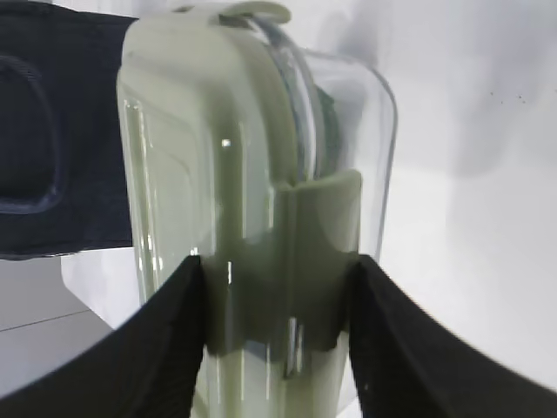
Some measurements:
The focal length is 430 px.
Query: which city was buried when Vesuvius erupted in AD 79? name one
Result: Pompeii was buried by the eruption of Vesuvius in AD 79.
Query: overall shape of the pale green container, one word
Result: Rectangular
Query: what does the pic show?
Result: Two dark gripper fingers are at a pale green container with a clear section, with a dark object off to the left on a white surface.
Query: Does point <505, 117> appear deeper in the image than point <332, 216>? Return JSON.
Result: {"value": true}
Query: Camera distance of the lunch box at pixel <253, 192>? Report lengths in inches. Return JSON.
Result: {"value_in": 3.7}
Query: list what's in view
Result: A pale green and clear container, a dark object with a loop, dark gripper fingers and a white surface.
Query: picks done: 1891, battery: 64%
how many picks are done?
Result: 1891 picks
